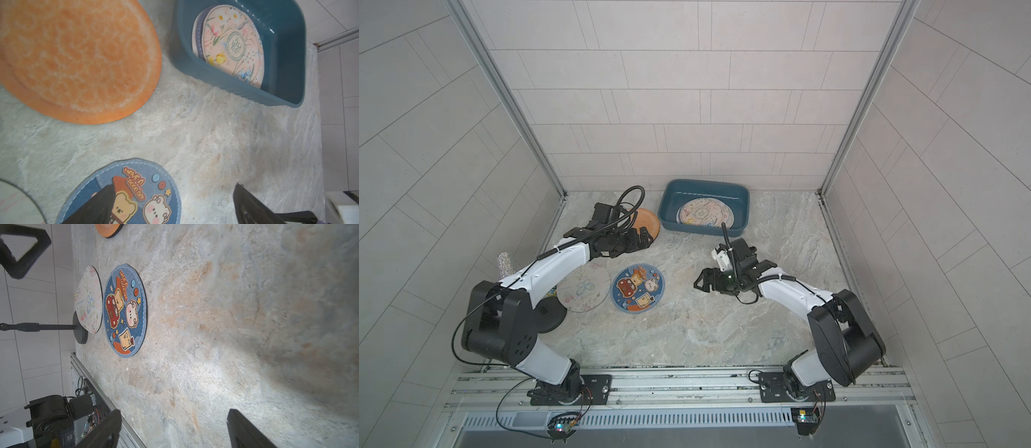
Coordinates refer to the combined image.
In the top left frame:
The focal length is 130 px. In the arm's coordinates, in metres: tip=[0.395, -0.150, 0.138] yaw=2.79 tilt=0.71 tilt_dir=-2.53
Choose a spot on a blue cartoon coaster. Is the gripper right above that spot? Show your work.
Blue cartoon coaster: pixel (136, 194)
Where the gripper would land: (143, 155)
Offset right in the picture: about -0.010 m
Offset up in the picture: about -0.056 m
Picture right, in the arm's axes = (cos(yaw), sin(yaw)) = (cos(2.79), sin(2.79)) = (-0.939, 0.344)
Picture up, in the arm's axes = (-sin(yaw), cos(yaw)) = (-0.344, -0.939)
Move = offset right * picture right + offset up * picture up = -0.010 * (-0.939, 0.344) + (-0.056) * (-0.344, -0.939) = (0.029, 0.049) m
Goal = tip + move = (0.395, -0.150) + (0.029, 0.049) = (0.424, -0.101) m
Length of the move = sqrt(0.029^2 + 0.049^2) = 0.057 m
Lined up (within 0.02 m)? 0.057 >= 0.02, so no
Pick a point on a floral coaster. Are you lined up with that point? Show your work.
Floral coaster: pixel (217, 25)
Where the gripper would land: (143, 155)
Offset right in the picture: about 0.148 m
Offset up in the picture: about 0.248 m
Picture right, in the arm's axes = (cos(yaw), sin(yaw)) = (cos(2.79), sin(2.79)) = (-0.939, 0.344)
Picture up, in the arm's axes = (-sin(yaw), cos(yaw)) = (-0.344, -0.939)
Move = offset right * picture right + offset up * picture up = 0.148 * (-0.939, 0.344) + 0.248 * (-0.344, -0.939) = (-0.224, -0.182) m
Goal = tip + move = (0.395, -0.150) + (-0.224, -0.182) = (0.171, -0.332) m
Length of the move = sqrt((-0.224)^2 + (-0.182)^2) = 0.289 m
Lined up (within 0.02 m)? 0.289 >= 0.02, so no
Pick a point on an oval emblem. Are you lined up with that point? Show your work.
Oval emblem: pixel (234, 45)
Where the gripper would land: (143, 155)
Offset right in the picture: about 0.196 m
Offset up in the picture: about 0.215 m
Picture right, in the arm's axes = (cos(yaw), sin(yaw)) = (cos(2.79), sin(2.79)) = (-0.939, 0.344)
Picture up, in the arm's axes = (-sin(yaw), cos(yaw)) = (-0.344, -0.939)
Move = offset right * picture right + offset up * picture up = 0.196 * (-0.939, 0.344) + 0.215 * (-0.344, -0.939) = (-0.258, -0.134) m
Goal = tip + move = (0.395, -0.150) + (-0.258, -0.134) = (0.137, -0.284) m
Length of the move = sqrt((-0.258)^2 + (-0.134)^2) = 0.291 m
Lined up (within 0.02 m)? 0.291 >= 0.02, so no
